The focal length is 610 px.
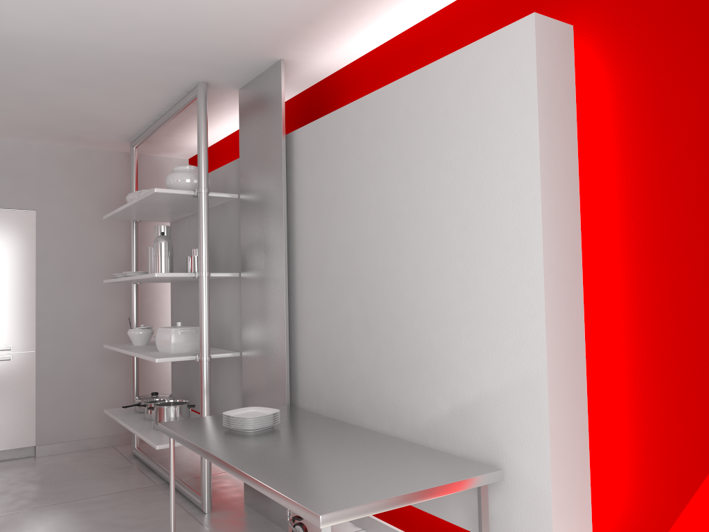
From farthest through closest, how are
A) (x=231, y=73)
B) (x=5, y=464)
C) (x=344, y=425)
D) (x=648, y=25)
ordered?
(x=5, y=464), (x=231, y=73), (x=344, y=425), (x=648, y=25)

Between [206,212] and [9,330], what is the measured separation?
242cm

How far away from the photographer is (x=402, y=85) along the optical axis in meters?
2.62

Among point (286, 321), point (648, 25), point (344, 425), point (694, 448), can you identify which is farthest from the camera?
point (286, 321)

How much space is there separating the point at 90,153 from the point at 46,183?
0.45m

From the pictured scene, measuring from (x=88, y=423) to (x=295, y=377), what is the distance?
279 cm

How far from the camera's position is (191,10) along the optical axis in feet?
9.27

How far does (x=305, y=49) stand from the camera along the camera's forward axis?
330 centimetres

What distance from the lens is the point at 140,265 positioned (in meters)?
5.57

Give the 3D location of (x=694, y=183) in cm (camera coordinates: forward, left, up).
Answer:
(189, -104, 25)

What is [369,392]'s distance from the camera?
9.22 ft

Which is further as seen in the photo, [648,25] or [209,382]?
[209,382]

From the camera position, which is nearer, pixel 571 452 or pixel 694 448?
pixel 694 448

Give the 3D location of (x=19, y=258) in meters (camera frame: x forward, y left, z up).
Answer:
(5.04, 2.75, 0.06)

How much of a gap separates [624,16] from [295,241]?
195 centimetres

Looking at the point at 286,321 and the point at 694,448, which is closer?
the point at 694,448

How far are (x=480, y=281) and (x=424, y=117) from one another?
0.74 metres

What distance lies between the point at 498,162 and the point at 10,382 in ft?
14.8

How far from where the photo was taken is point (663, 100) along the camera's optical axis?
6.47 feet

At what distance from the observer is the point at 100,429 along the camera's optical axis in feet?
17.5

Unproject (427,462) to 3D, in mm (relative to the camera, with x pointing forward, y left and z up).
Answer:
(2172, -258, -694)

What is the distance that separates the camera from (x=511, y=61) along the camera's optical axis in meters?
2.11

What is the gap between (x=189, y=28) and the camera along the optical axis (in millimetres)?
3017
